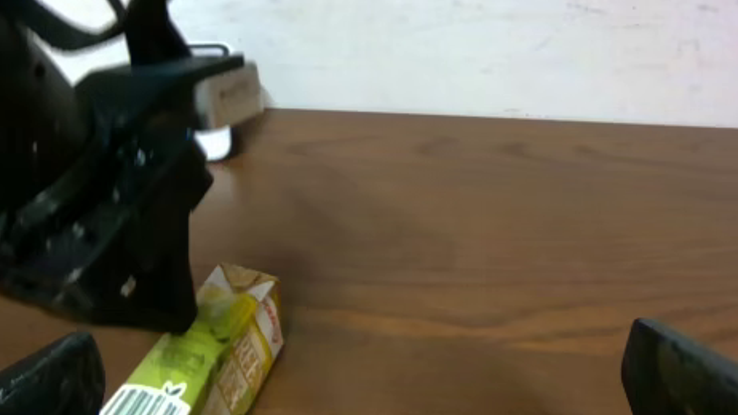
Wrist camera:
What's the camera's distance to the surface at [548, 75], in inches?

Estimated at 22.5 in.

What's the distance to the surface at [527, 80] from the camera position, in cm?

It's 57.5 cm away.

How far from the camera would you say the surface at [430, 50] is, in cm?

Approximately 56.7 cm.

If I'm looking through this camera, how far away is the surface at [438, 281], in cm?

36.7 cm, roughly.

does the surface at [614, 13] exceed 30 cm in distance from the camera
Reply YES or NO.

YES

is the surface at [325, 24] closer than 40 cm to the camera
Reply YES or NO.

NO

